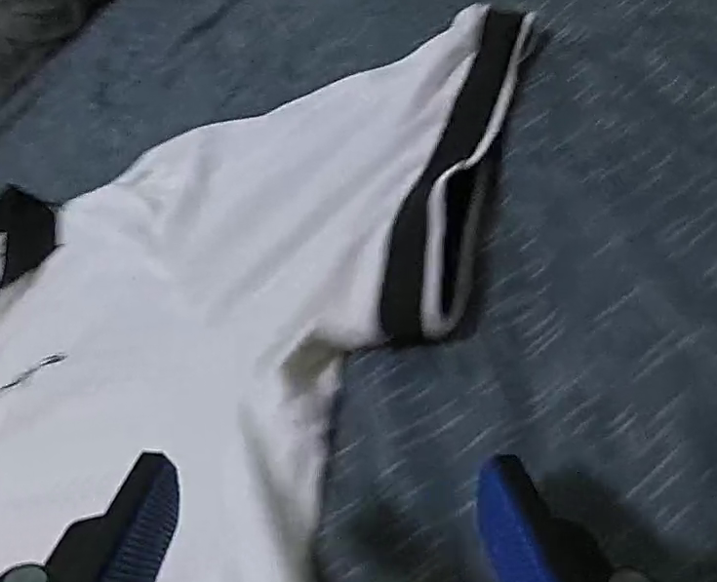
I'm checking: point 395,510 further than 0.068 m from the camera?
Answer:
Yes
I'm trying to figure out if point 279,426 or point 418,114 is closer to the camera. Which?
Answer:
Going with point 279,426.
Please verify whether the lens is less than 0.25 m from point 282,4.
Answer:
No
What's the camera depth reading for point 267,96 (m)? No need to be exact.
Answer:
Approximately 0.32 m.
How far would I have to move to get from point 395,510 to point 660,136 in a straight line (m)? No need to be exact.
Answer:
About 0.14 m, straight-line.
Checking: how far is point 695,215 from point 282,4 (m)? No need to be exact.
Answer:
I get 0.33 m.
